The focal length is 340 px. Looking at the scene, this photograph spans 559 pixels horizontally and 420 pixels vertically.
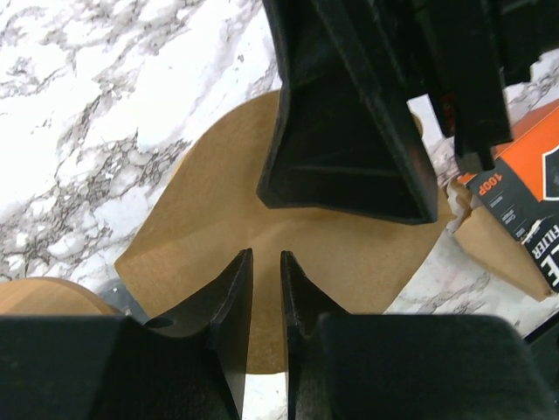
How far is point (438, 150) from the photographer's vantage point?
1.186 ft

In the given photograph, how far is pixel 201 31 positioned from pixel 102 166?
17.7 cm

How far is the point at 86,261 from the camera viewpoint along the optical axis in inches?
13.94

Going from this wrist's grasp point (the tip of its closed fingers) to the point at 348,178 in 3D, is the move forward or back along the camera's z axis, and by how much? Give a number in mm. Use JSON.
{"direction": "back", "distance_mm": 25}

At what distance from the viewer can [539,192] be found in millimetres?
307

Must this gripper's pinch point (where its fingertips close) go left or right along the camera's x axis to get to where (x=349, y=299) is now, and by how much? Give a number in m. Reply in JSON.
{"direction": "right", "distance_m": 0.037}

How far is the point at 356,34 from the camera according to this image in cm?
7.1

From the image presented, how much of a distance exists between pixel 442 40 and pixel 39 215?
0.403 metres

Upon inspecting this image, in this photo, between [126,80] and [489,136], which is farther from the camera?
[126,80]

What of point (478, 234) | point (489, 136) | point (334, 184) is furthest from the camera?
point (478, 234)

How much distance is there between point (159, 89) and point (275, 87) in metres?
0.123

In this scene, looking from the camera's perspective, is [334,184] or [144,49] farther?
[144,49]

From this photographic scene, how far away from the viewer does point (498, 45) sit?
3.24 inches

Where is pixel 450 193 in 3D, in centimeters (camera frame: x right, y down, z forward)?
(17.0, -2.1, 34.5)

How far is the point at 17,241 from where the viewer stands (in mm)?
353

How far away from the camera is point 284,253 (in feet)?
0.453

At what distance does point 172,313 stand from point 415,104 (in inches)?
14.02

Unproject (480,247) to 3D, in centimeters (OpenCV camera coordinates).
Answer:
(18.9, 3.1, 32.3)

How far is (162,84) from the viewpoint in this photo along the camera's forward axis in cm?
35.9

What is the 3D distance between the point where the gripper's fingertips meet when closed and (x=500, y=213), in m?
0.256

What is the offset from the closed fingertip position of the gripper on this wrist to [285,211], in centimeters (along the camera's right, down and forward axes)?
(0.8, -2.0, 1.9)

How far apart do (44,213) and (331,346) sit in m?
0.410

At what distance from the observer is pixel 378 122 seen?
0.288ft

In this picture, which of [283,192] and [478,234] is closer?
[283,192]

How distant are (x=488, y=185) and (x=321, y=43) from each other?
28.6 centimetres

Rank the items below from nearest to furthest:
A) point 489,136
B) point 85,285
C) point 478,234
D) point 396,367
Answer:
point 396,367 < point 489,136 < point 478,234 < point 85,285

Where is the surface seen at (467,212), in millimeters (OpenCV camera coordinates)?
(181, -2, 332)
